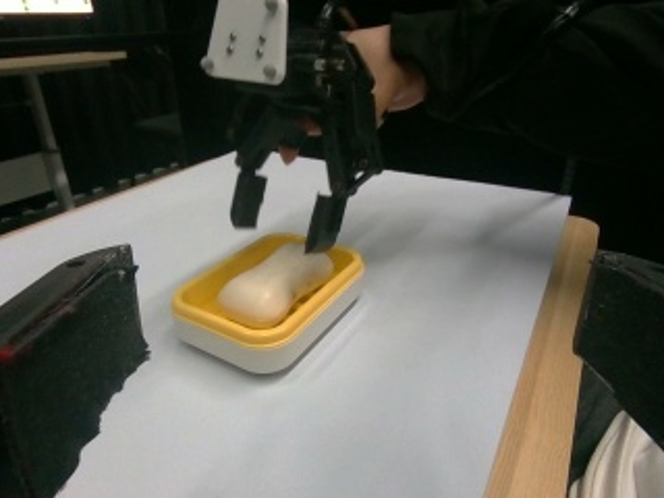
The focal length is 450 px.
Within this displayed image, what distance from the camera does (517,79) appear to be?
0.33m

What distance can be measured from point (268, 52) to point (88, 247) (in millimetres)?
310

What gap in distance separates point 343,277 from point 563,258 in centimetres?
22.8

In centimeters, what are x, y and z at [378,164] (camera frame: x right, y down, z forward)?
(2.9, -5.2, 28.0)

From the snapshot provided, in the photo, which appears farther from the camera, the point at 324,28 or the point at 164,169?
the point at 164,169

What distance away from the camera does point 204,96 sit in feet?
5.05

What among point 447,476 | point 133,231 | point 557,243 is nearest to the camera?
point 447,476

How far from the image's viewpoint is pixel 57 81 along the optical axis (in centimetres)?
208.5

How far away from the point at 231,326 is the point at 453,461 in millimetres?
142

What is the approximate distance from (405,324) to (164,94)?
2.56 metres

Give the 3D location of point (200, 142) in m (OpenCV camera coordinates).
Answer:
(-0.491, -0.397, 1.657)

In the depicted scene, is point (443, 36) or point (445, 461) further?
point (443, 36)

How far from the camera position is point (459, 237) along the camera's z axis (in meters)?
0.46

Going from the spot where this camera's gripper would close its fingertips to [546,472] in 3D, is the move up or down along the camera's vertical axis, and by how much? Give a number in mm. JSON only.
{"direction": "down", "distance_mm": 102}

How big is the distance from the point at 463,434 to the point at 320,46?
22.9 cm

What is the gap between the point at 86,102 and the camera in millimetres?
2208

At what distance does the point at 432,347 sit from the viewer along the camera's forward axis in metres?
0.31

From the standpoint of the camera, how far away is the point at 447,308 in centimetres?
34.8

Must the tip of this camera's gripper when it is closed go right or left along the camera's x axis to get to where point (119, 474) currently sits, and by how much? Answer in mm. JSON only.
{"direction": "left", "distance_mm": 111}

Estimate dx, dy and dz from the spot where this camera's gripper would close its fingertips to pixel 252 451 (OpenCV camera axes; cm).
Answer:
(-4.7, 9.8, 11.8)

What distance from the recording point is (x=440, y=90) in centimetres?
33.4

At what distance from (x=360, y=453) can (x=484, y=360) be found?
111 millimetres

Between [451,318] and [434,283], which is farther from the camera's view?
[434,283]

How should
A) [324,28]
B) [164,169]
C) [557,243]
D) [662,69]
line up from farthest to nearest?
[164,169] > [557,243] > [662,69] > [324,28]

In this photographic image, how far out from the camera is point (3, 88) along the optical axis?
1877mm

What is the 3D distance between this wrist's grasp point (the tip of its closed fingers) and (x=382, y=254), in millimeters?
319

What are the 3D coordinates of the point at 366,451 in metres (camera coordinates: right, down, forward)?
(0.017, 0.104, 0.232)
